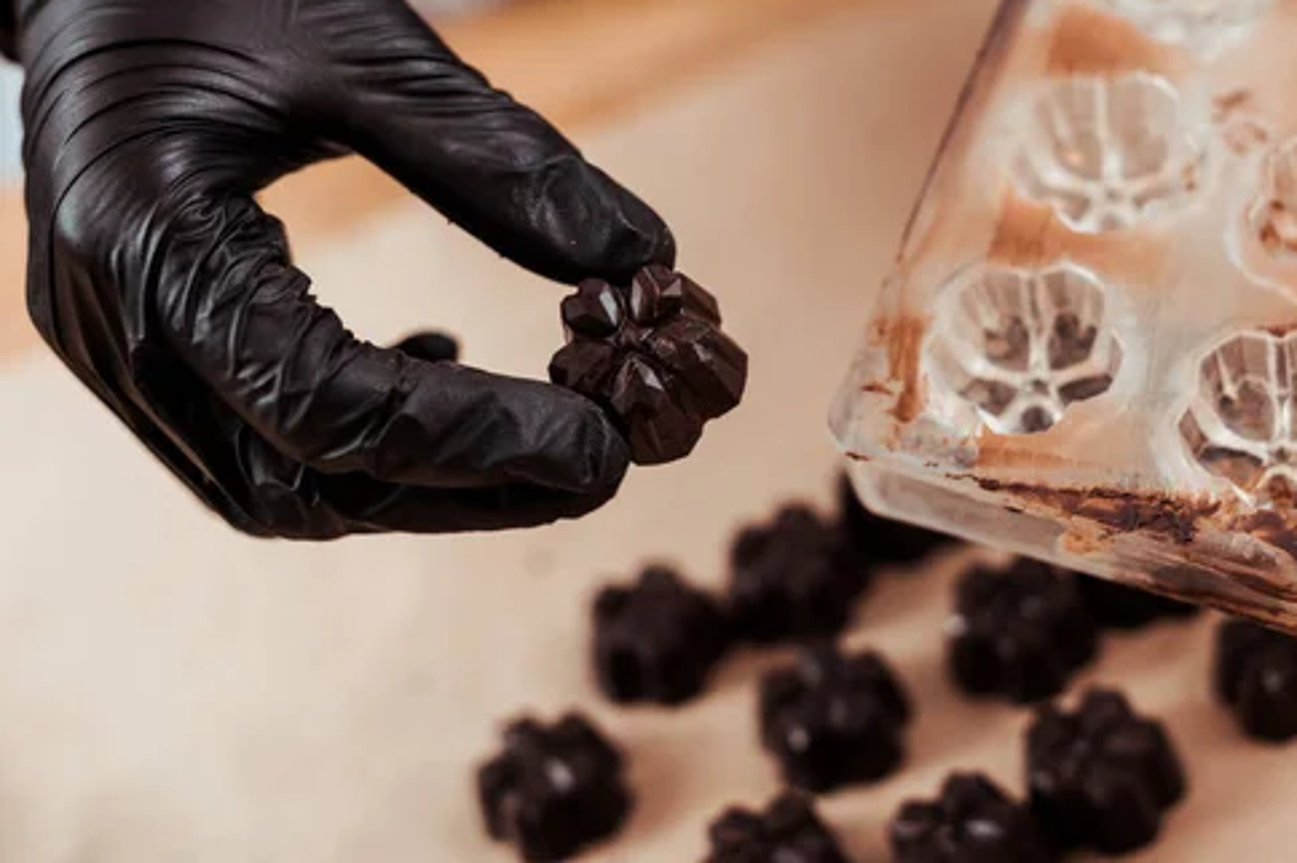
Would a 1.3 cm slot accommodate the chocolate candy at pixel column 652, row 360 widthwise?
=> No
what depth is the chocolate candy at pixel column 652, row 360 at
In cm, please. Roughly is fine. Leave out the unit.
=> 39
